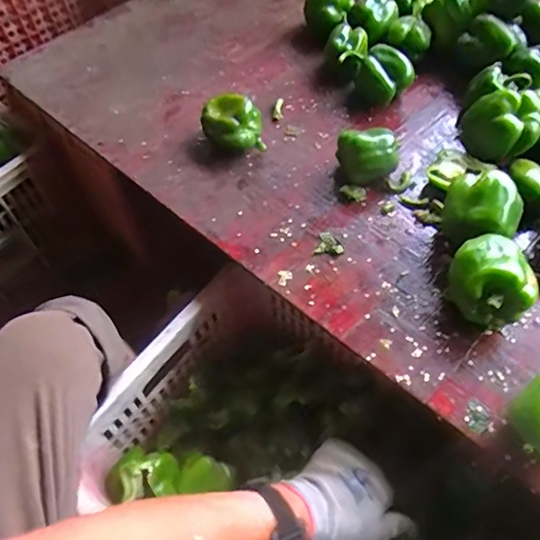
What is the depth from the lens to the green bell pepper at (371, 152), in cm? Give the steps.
Edge pixels: (335, 156), (398, 156)
Real span across the view ≈ 8.2 cm
Apparent span = 398 - 335 = 63 px
Focal length ≈ 500 px
Distance = focal length · real span / apparent span = 500 · 8.2 / 63 = 65.1 cm
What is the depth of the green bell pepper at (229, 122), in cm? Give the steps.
Edge pixels: (200, 122), (262, 122)
Real span across the view ≈ 8.7 cm
Apparent span = 262 - 200 = 62 px
Distance = focal length · real span / apparent span = 500 · 8.7 / 62 = 70.2 cm
